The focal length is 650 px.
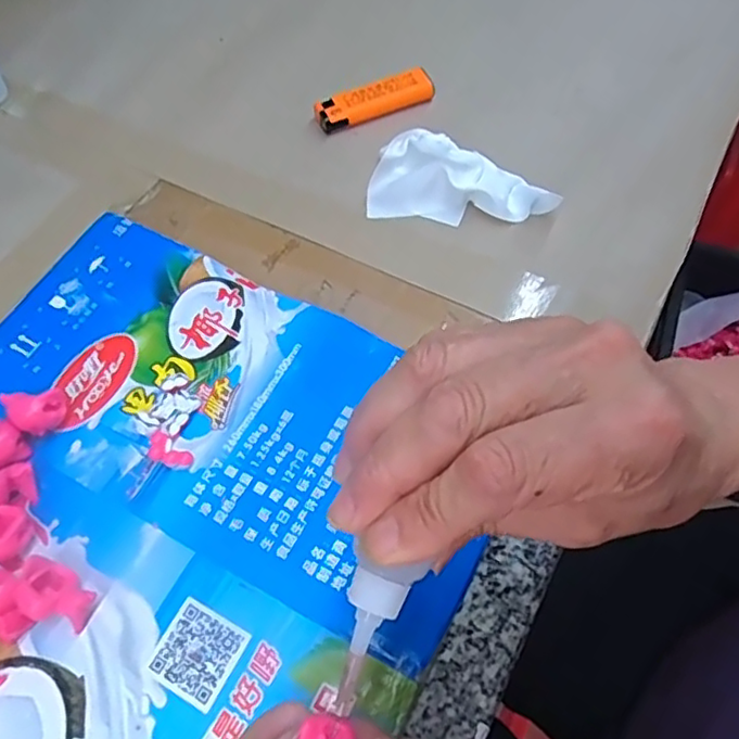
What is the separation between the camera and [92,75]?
1.546ft

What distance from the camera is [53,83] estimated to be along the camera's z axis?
0.47 meters

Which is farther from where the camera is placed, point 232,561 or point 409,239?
point 409,239

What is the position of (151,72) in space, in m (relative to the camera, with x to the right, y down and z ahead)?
(-0.158, -0.215, 0.473)

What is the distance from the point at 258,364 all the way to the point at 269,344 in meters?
0.01

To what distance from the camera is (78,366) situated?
0.36 meters

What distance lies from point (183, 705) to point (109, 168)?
33.0 cm

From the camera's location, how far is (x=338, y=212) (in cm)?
40.7

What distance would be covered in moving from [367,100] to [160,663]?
13.97 inches

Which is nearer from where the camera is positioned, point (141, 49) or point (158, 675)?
point (158, 675)

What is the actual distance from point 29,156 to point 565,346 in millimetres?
406

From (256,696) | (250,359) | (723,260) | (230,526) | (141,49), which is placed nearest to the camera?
(256,696)

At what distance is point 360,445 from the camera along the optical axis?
0.20m

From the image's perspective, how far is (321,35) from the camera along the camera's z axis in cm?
51.1

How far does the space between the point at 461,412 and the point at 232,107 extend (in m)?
0.36

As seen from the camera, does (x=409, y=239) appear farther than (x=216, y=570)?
Yes

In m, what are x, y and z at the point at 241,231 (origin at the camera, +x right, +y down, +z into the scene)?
(-0.078, -0.085, 0.401)

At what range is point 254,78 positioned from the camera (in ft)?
1.55

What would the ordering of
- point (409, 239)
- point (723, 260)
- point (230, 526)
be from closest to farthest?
point (230, 526) < point (409, 239) < point (723, 260)

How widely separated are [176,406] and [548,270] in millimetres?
222

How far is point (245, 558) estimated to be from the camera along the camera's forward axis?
30.6 cm

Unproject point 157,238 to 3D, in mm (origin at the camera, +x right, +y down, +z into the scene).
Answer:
(-129, -80, 397)

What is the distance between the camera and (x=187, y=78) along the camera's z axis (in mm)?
470
